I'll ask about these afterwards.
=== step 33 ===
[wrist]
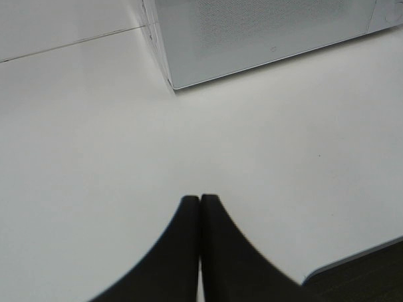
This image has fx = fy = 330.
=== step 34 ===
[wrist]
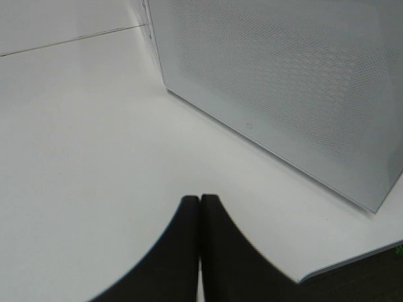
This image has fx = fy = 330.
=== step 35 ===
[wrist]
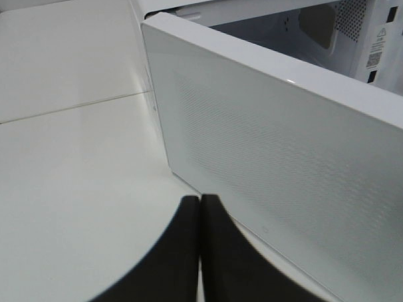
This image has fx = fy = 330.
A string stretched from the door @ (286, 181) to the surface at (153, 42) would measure 0.194 meters.
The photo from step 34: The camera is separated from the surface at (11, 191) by 0.434 meters.
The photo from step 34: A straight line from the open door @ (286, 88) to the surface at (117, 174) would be 0.243 meters long.
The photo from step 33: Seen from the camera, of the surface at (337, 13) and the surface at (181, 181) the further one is the surface at (337, 13).
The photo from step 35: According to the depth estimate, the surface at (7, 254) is 0.436 meters from the camera.
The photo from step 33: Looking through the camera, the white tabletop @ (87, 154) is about 0.469 meters away.
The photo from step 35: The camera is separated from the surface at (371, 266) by 0.292 meters.
